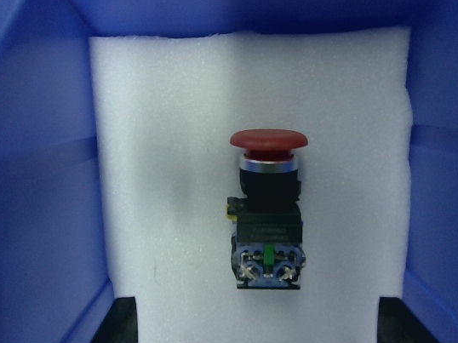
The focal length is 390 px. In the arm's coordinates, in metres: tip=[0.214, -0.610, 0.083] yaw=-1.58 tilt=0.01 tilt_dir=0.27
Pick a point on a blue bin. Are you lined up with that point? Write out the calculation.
Blue bin: at (34, 291)
Going straight down, the gripper lands at: (255, 269)
Gap right in the image ~ -0.088 m
Gap up in the image ~ 0.009 m (measured parallel to the ground, though from here the point appears below the landing spot)
Image right, in the arm's axes = (cos(yaw), sin(yaw)) = (cos(-1.58), sin(-1.58)) = (-0.009, -1.000)
Image up, in the arm's axes = (-sin(yaw), cos(yaw)) = (1.000, -0.009)
Move = gap right * image right + gap up * image up = -0.088 * (-0.009, -1.000) + 0.009 * (1.000, -0.009) = (0.010, 0.088) m
Goal = tip + move = (0.214, -0.610) + (0.010, 0.088) = (0.224, -0.522) m
Length of the move = sqrt(0.010**2 + 0.088**2) = 0.089 m
Lined up (within 0.02 m)? 0.089 >= 0.02, so no
